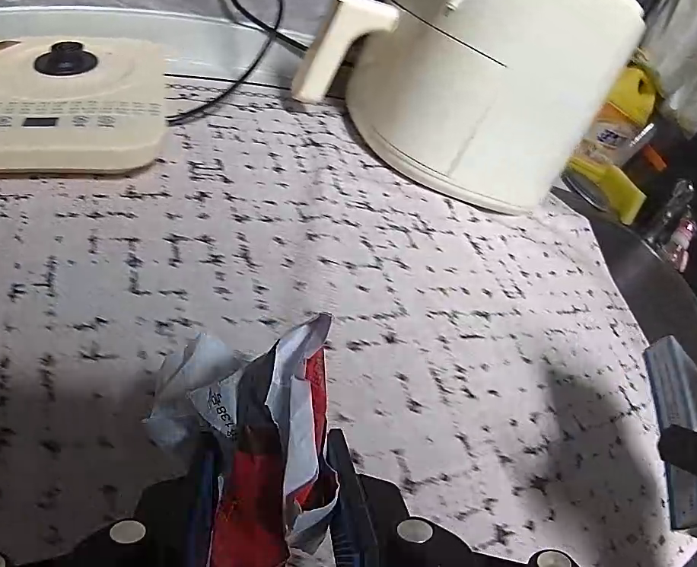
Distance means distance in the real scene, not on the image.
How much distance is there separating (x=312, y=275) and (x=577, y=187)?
0.532 m

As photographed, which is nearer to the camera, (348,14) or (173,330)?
(173,330)

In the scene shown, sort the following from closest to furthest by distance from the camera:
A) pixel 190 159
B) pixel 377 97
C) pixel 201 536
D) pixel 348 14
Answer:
pixel 201 536 → pixel 190 159 → pixel 348 14 → pixel 377 97

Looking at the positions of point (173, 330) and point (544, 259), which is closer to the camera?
point (173, 330)

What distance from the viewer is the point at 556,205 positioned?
49.8 cm

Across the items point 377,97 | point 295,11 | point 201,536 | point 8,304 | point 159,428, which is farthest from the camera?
point 295,11

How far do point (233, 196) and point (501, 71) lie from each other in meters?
0.223

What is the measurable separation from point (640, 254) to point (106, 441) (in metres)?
0.735

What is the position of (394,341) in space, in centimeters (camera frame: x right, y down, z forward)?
(2.6, 3.2, 26.3)

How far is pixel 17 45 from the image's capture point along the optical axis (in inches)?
12.20

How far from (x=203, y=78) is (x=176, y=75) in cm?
2.7

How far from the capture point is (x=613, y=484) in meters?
0.257

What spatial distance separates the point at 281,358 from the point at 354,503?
0.111 feet

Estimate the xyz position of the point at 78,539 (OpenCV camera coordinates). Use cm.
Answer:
(-9.3, 9.1, 12.8)

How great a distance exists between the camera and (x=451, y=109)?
1.150ft

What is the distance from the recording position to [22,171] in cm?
23.7

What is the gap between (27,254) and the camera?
20.3cm

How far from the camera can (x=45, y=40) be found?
0.328 meters

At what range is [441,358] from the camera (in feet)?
0.883

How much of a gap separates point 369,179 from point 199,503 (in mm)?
335

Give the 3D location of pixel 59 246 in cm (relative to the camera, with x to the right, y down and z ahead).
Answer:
(-15.2, -2.3, 21.5)

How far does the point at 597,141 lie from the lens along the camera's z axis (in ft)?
2.072

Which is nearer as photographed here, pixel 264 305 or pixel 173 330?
pixel 173 330
